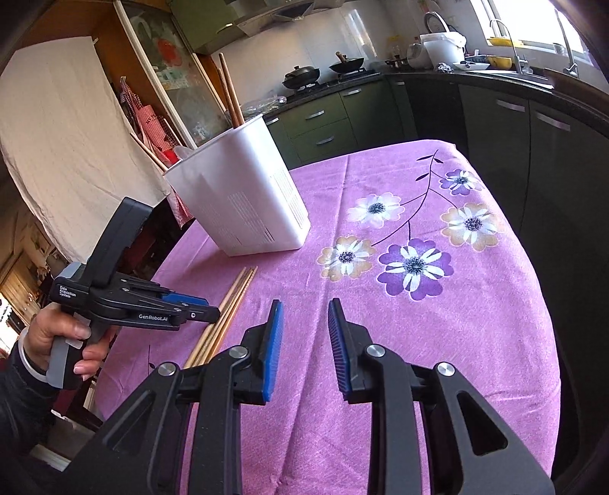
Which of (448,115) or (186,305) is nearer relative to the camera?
(186,305)

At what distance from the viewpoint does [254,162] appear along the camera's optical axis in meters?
0.211

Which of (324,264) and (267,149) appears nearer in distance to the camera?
(267,149)

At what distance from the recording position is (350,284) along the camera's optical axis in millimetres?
215

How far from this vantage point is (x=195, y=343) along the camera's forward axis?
0.780ft

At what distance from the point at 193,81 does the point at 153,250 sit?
1379 millimetres

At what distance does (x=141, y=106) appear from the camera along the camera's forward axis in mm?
920

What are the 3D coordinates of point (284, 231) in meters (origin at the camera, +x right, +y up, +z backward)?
(-0.020, 0.023, -0.266)

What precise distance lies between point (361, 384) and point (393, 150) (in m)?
0.425

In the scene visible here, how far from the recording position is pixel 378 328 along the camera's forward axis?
171mm

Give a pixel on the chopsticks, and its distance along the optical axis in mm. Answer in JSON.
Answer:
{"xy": [232, 301], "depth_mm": 263}

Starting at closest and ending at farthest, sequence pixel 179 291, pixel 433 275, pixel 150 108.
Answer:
pixel 433 275 → pixel 179 291 → pixel 150 108

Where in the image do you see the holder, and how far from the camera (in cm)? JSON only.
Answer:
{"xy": [244, 198], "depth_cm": 24.2}

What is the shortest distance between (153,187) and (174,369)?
1.417m

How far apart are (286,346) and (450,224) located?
0.204 meters

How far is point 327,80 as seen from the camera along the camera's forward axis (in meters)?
1.698

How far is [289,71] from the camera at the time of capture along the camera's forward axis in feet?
5.436

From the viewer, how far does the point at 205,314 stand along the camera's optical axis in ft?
0.759

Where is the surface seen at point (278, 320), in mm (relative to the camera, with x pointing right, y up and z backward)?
(-11, -33, -107)
